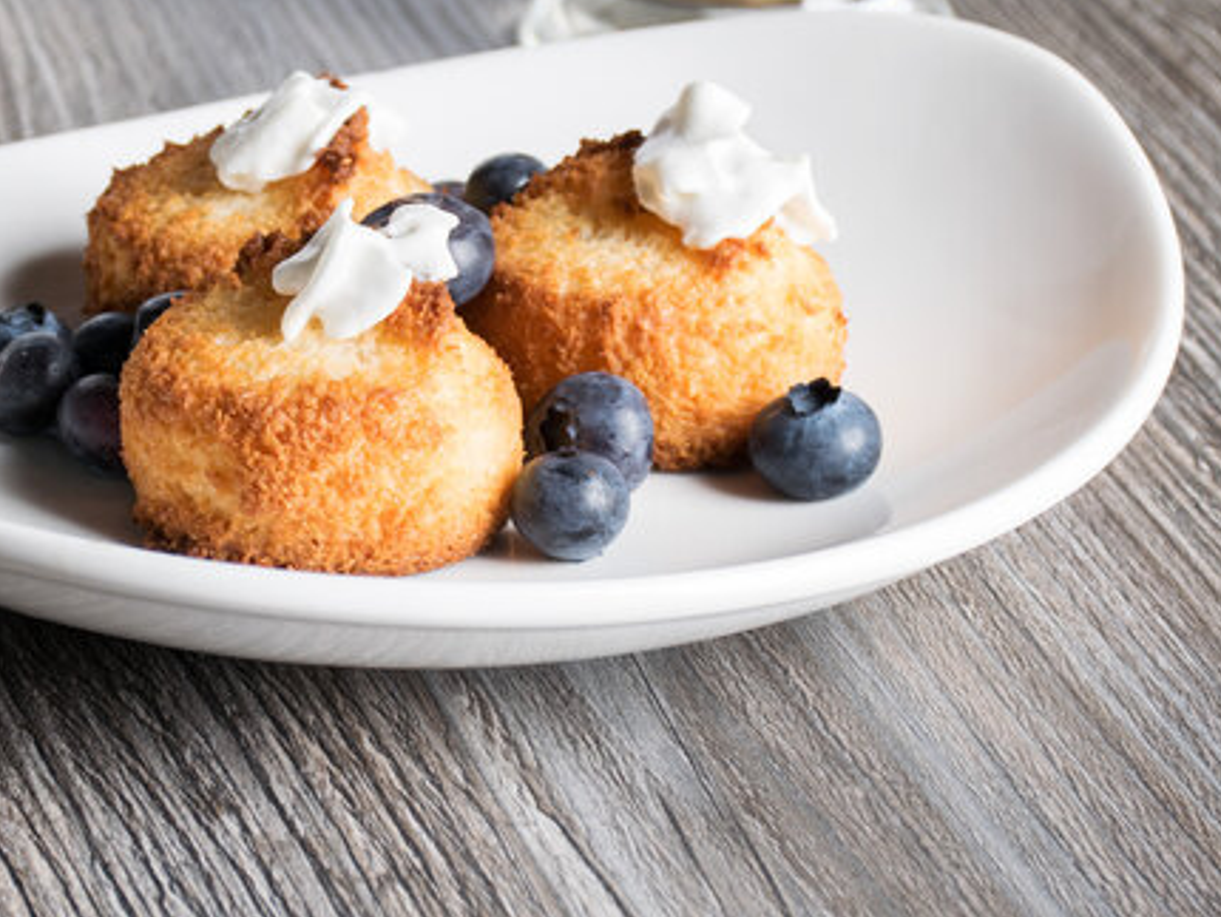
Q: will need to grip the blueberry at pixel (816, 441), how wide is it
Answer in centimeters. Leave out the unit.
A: 1.6
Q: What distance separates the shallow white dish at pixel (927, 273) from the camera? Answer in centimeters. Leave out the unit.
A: 46.7
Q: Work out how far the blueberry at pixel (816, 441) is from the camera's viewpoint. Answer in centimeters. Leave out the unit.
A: 41.9
